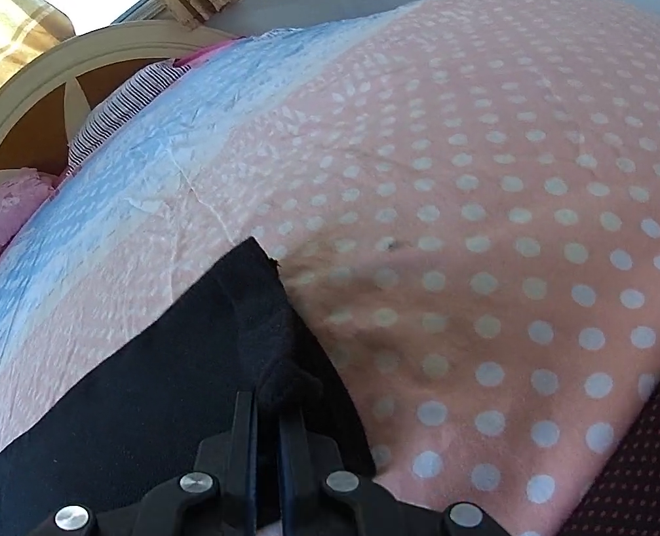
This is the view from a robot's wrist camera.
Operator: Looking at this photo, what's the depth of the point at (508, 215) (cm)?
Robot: It's roughly 16.8cm from the lens.
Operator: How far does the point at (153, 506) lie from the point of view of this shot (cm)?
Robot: I'd estimate 6.0cm.
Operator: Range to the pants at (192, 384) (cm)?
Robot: Approximately 17.5cm.
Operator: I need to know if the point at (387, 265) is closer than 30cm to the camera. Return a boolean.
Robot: True
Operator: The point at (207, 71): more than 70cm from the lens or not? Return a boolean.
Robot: True
